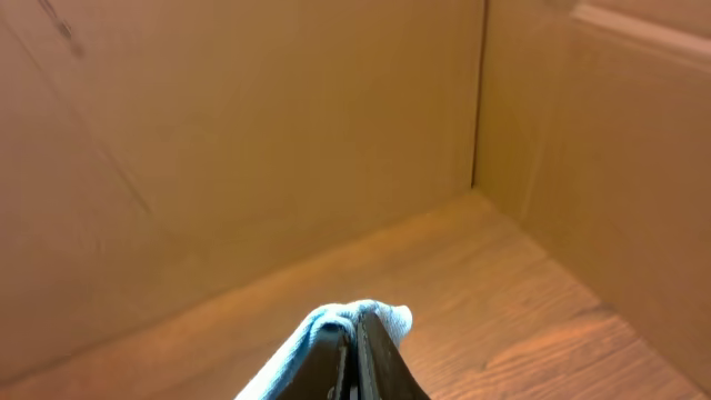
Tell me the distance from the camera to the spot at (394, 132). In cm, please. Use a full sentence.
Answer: The camera is separated from the spot at (394, 132) by 71.1 centimetres.
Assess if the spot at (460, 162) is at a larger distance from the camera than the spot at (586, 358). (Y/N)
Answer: Y.
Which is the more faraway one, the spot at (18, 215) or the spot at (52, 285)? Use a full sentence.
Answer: As for the spot at (18, 215) and the spot at (52, 285), the farther away is the spot at (52, 285).
